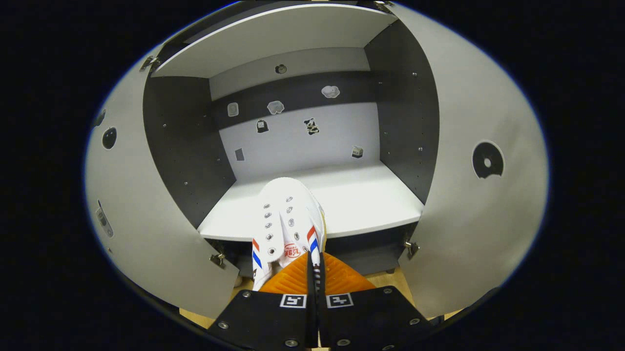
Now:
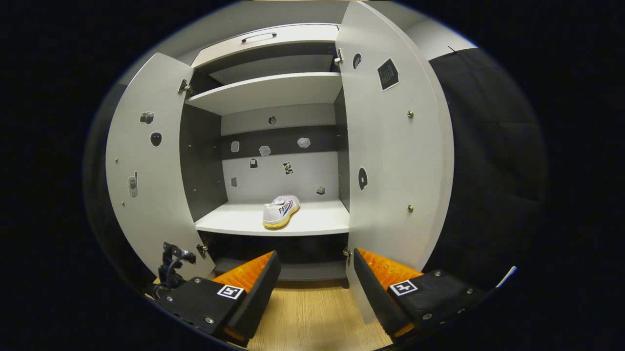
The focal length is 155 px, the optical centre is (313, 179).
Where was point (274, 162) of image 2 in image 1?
[290, 121]
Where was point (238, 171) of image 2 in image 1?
[242, 140]
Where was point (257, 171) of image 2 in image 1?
[268, 135]
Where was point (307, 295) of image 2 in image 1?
hidden
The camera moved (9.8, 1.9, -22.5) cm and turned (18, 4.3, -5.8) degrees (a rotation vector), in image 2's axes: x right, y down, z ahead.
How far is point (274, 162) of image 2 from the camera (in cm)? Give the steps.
In image 1: (290, 121)
Lens distortion: too large to triangulate
Depth ≈ 62.8 cm
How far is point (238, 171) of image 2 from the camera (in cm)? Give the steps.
In image 1: (242, 140)
Lens distortion: too large to triangulate
Depth ≈ 62.6 cm
